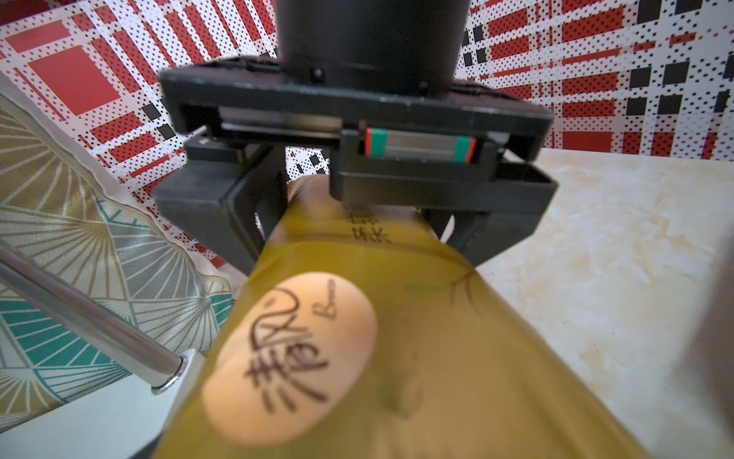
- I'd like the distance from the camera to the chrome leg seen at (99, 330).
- 18.0 centimeters
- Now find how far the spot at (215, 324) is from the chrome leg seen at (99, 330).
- 13.1 centimeters
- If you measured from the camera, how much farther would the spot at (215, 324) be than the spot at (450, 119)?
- 24.0 centimeters
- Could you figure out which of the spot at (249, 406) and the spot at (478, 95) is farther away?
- the spot at (478, 95)
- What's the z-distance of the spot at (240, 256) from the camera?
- 8.6 centimeters
